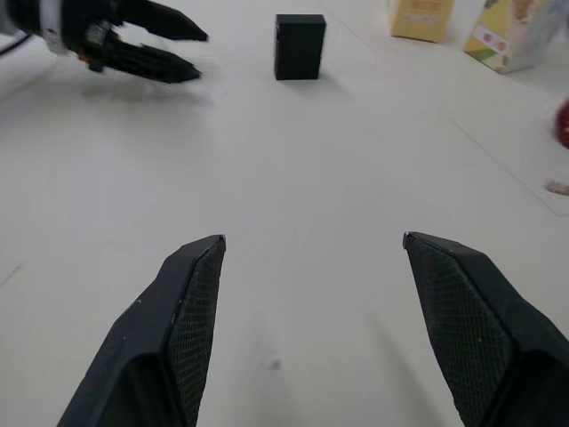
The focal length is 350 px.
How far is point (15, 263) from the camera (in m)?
0.197
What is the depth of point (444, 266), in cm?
8.0
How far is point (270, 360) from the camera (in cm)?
16.5
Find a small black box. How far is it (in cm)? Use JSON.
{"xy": [299, 42], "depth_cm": 31.5}
